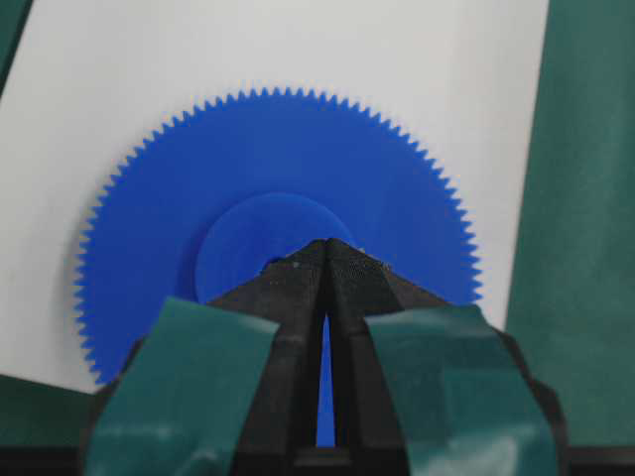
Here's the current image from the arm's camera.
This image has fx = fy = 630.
What is the distance between the camera and the raised hub located at (268, 248)? Use cm. 22.6 cm, roughly.
How far off is the surface at (105, 186) from whoever took this picture? Use cm. Around 23.0 cm.
How far is the surface at (240, 76) from where the picture was taken? Use cm. The depth is 26.1 cm.
Tell me which of the surface at (434, 18) and the surface at (341, 212) is more distant from the lens. The surface at (434, 18) is farther.
How far is the surface at (58, 395) from me, looking through this camera? Use cm. I'd estimate 23.8 cm.
please estimate depth for the surface at (199, 70)
Use cm. About 26.1 cm from the camera.
I want to know how far the surface at (38, 123) is from the camera. Use cm. The camera is 25.3 cm from the surface at (38, 123).
